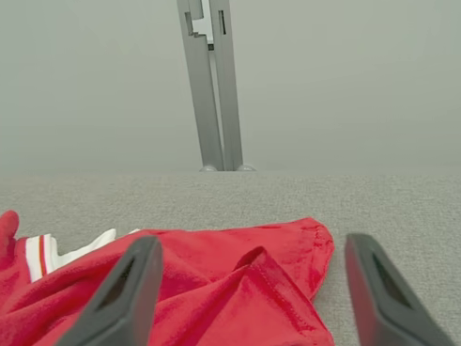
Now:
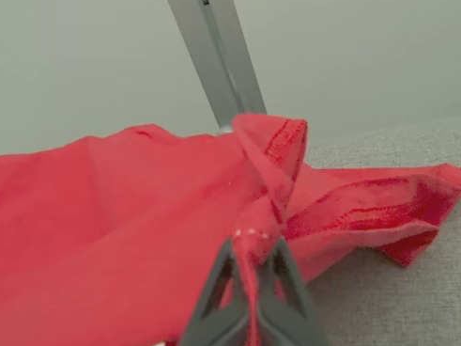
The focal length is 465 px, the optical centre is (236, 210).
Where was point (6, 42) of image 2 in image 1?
[43, 68]
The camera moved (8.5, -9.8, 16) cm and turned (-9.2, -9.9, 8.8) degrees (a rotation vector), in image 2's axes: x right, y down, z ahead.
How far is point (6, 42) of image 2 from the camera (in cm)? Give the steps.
In image 1: (43, 68)
Lens distortion: small
With the camera's turn undone = (43, 68) rotated by (9.2, 9.9, -8.8) degrees = (99, 19)
Parallax in x = 99 - 6 = 93 px
Pixels from centre = 99 - 236 = -137 px
Depth = (focal length * move right - pixels from centre * move ahead) / parallax = (465 * 8.5 - (-137) * 16) / 93 = (3952.5 - (-2192)) / 93 = 6144.5 / 93 = 66.1 cm
